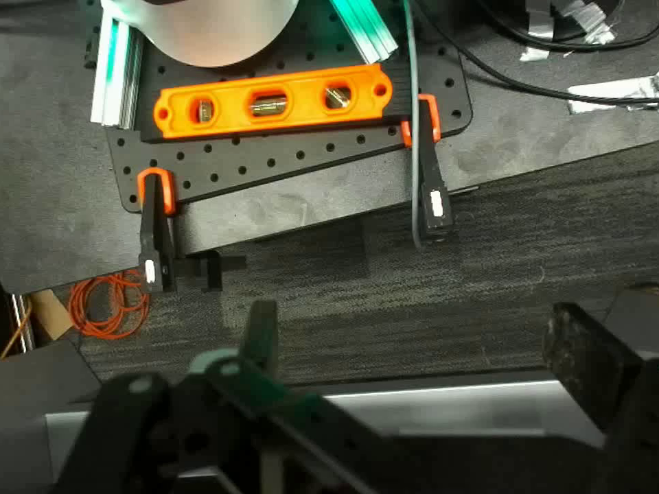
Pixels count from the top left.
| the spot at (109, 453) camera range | 0.09 meters. |
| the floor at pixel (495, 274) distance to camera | 1.24 meters. |
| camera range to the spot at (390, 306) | 1.29 meters. |
